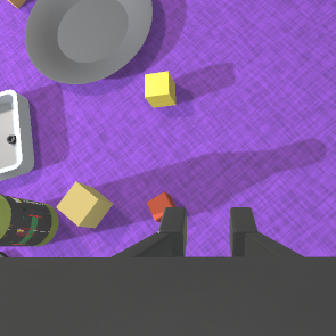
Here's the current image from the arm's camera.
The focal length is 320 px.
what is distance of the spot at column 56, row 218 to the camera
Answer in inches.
around 19 in

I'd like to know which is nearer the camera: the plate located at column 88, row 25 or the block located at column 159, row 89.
the block

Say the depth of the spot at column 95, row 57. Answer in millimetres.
around 533 mm

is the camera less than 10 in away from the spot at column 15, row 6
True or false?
false

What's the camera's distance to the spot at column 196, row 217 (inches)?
around 17 in

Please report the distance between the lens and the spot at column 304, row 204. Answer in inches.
around 15 in

